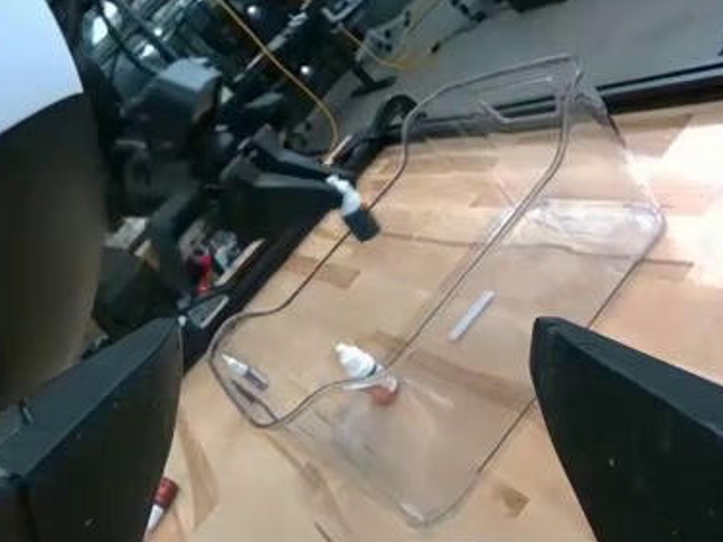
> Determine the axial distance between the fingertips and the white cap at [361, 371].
Around 0.309 m to go.
